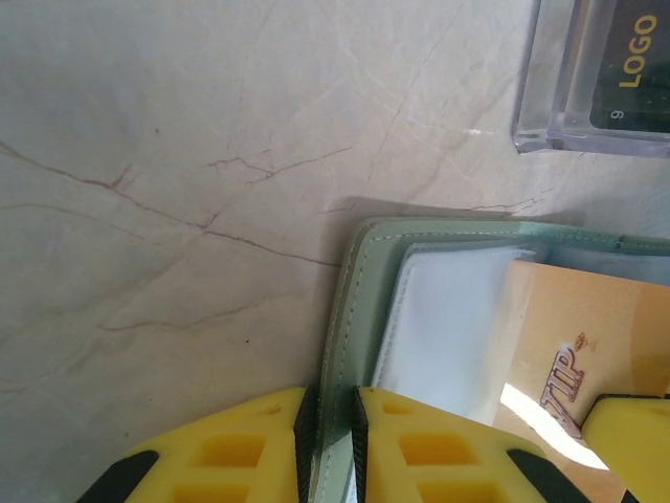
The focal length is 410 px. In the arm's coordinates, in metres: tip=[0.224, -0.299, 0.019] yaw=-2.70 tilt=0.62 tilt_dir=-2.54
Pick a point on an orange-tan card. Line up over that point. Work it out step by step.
Orange-tan card: pixel (586, 335)
Spot straight below the gripper: (332, 408)
Gap right in the image ≈ 0.073 m
Gap up in the image ≈ 0.002 m
Image right, in the arm's axes = (cos(yaw), sin(yaw)) = (cos(-2.70), sin(-2.70)) = (-0.904, -0.427)
Image up, in the arm's axes = (-sin(yaw), cos(yaw)) = (0.427, -0.904)
Move = gap right · image right + gap up · image up = 0.073 · (-0.904, -0.427) + 0.002 · (0.427, -0.904) = (-0.065, -0.033) m
Goal = tip + move = (0.224, -0.299) + (-0.065, -0.033) = (0.159, -0.332) m
Length of the move = √((-0.065)² + (-0.033)²) = 0.073 m
Lined up before the move (within 0.02 m)? 0.073 ≥ 0.02, so no
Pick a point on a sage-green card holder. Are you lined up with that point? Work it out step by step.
Sage-green card holder: pixel (355, 315)
Spot straight below the gripper: (332, 408)
Gap right in the image ≈ 0.006 m
Gap up in the image ≈ 0.022 m
Image right, in the arm's axes = (cos(yaw), sin(yaw)) = (cos(-2.70), sin(-2.70)) = (-0.904, -0.427)
Image up, in the arm's axes = (-sin(yaw), cos(yaw)) = (0.427, -0.904)
Move = gap right · image right + gap up · image up = 0.006 · (-0.904, -0.427) + 0.022 · (0.427, -0.904) = (0.004, -0.022) m
Goal = tip + move = (0.224, -0.299) + (0.004, -0.022) = (0.228, -0.321) m
Length of the move = √(0.004² + (-0.022)²) = 0.022 m
Lined up (within 0.02 m)? 0.022 ≥ 0.02, so no
